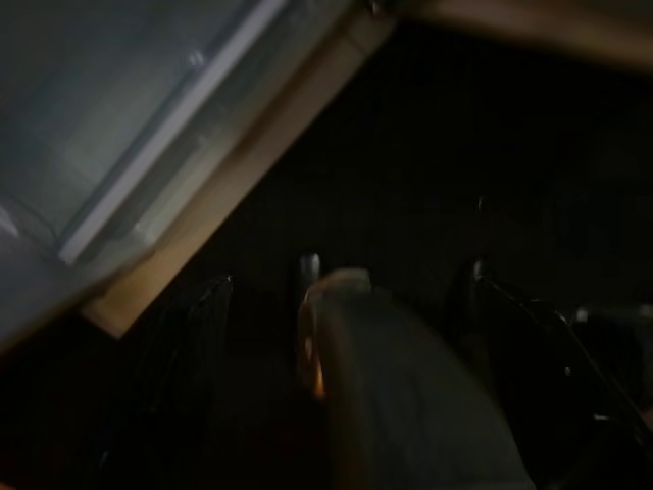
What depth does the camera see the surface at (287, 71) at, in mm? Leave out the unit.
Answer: 537
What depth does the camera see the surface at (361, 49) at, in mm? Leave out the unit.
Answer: 600
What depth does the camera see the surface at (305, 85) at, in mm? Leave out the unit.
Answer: 597
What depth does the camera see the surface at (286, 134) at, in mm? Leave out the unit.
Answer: 610
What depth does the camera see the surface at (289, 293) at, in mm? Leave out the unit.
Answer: 632
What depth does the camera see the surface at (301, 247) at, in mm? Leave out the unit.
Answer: 635
